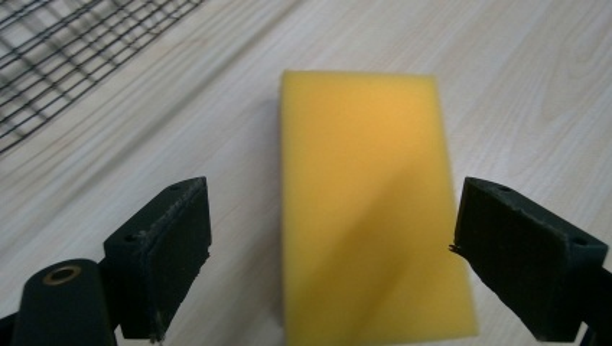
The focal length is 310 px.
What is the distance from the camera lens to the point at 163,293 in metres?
0.07

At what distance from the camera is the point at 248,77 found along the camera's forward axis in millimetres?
161

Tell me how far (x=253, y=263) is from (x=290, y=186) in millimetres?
43

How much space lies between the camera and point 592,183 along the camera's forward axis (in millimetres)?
172

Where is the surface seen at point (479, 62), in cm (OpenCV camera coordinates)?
(10.1, -6.5, 18.1)

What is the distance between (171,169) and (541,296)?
141mm

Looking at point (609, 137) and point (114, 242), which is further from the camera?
point (609, 137)

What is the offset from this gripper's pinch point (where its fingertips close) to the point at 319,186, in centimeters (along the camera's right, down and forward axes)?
(-0.4, -0.2, 1.2)

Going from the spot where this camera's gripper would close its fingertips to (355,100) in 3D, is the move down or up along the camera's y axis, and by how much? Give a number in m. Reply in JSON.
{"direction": "up", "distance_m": 0.039}

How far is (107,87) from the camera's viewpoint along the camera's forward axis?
15.1 centimetres

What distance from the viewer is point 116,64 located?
154 millimetres

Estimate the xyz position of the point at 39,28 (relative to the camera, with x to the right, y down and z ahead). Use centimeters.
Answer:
(-13.1, -7.1, 15.3)

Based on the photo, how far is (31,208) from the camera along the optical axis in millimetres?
135

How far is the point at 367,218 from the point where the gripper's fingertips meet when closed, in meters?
0.02

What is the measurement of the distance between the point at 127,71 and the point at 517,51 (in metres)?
0.22

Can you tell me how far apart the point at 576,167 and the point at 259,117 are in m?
0.18

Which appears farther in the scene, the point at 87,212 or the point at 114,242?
the point at 87,212

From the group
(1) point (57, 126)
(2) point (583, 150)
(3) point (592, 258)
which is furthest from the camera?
(2) point (583, 150)

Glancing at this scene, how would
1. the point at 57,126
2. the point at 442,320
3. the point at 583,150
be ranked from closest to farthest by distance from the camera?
the point at 442,320 < the point at 57,126 < the point at 583,150

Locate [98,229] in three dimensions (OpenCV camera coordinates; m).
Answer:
(-0.091, 0.025, 0.136)

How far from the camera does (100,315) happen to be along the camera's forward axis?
0.05 meters

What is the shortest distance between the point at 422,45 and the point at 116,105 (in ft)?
0.54

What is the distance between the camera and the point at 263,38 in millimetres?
167

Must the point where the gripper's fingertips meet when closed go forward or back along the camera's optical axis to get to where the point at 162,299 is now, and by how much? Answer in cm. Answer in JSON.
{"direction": "back", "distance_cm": 4.6}

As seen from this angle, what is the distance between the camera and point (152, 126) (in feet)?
0.49

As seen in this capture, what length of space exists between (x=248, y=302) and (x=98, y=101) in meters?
0.12
